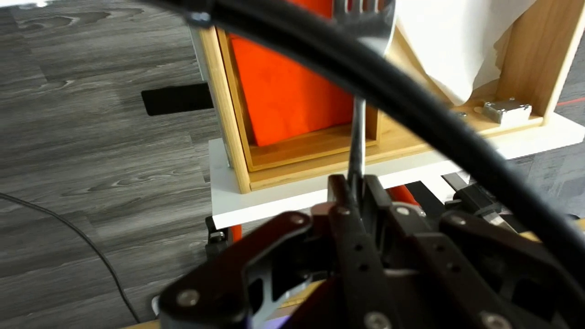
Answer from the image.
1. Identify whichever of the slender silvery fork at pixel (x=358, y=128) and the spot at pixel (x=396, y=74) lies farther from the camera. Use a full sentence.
Of the slender silvery fork at pixel (x=358, y=128) and the spot at pixel (x=396, y=74), the more distant from the viewpoint is the slender silvery fork at pixel (x=358, y=128).
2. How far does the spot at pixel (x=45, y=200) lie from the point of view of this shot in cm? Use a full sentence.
From the viewpoint of this photo, the spot at pixel (x=45, y=200) is 119.0 centimeters away.
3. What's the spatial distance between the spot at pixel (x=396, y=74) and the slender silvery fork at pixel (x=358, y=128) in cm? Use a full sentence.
The spot at pixel (x=396, y=74) and the slender silvery fork at pixel (x=358, y=128) sit about 8.6 centimeters from each other.
